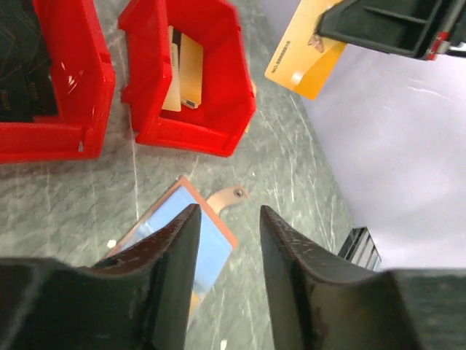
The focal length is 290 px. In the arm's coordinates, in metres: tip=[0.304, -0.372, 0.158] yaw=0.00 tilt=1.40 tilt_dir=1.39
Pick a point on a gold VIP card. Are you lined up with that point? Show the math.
Gold VIP card: at (304, 58)
Spot straight below the gripper: (115, 251)
Offset right in the image ≈ 0.050 m
Offset up in the image ≈ 0.132 m
Image right, in the arm's axes = (cos(yaw), sin(yaw)) = (cos(0.00), sin(0.00)) = (1.000, 0.000)
Image up, in the arm's axes = (-sin(yaw), cos(yaw)) = (0.000, 1.000)
Move = offset right × image right + offset up × image up = 0.050 × (1.000, 0.000) + 0.132 × (0.000, 1.000) = (0.050, 0.132) m
Target = tip + move = (0.304, -0.372) + (0.050, 0.132) = (0.354, -0.240) m
Distance to move = √(0.050² + 0.132²) = 0.141 m
Lined up (within 0.02 m)? 0.141 ≥ 0.02, so no
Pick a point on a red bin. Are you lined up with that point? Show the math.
Red bin: at (230, 100)
Spot straight below the gripper: (115, 251)
Offset right in the image ≈ 0.079 m
Offset up in the image ≈ 0.179 m
Image right, in the arm's axes = (cos(yaw), sin(yaw)) = (cos(0.00), sin(0.00)) = (1.000, 0.000)
Image up, in the arm's axes = (-sin(yaw), cos(yaw)) = (0.000, 1.000)
Move = offset right × image right + offset up × image up = 0.079 × (1.000, 0.000) + 0.179 × (0.000, 1.000) = (0.079, 0.179) m
Target = tip + move = (0.304, -0.372) + (0.079, 0.179) = (0.383, -0.193) m
Distance to move = √(0.079² + 0.179²) = 0.196 m
Lined up (within 0.02 m)? 0.196 ≥ 0.02, so no
